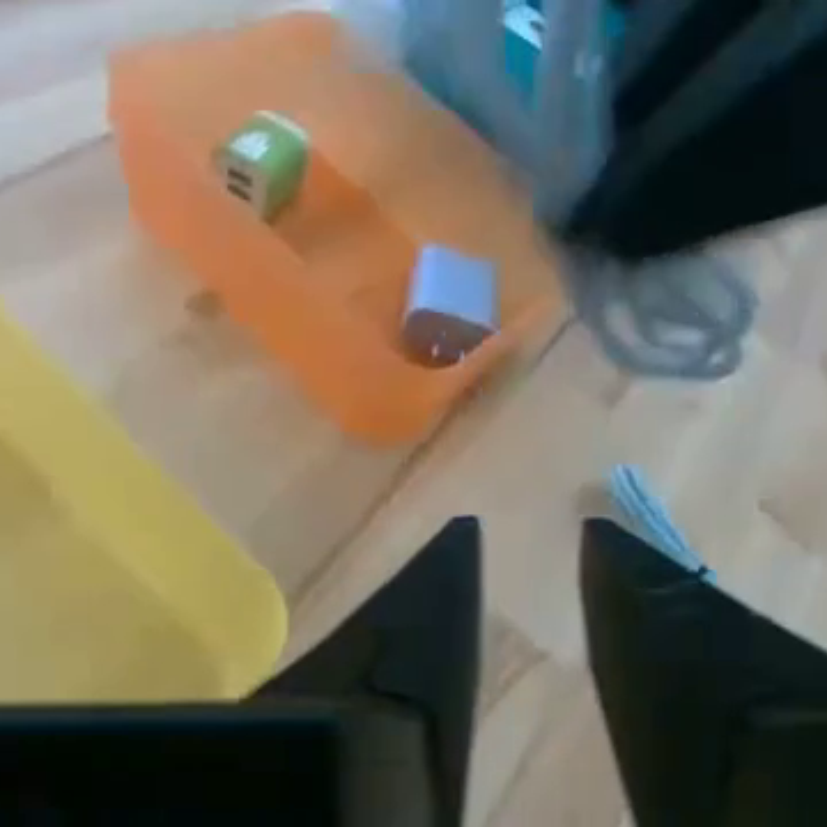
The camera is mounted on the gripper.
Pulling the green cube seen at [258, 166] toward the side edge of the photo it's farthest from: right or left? right
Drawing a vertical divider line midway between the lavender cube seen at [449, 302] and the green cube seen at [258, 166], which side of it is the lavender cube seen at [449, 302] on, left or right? right
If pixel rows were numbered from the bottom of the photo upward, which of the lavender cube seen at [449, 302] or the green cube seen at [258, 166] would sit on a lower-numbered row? the lavender cube
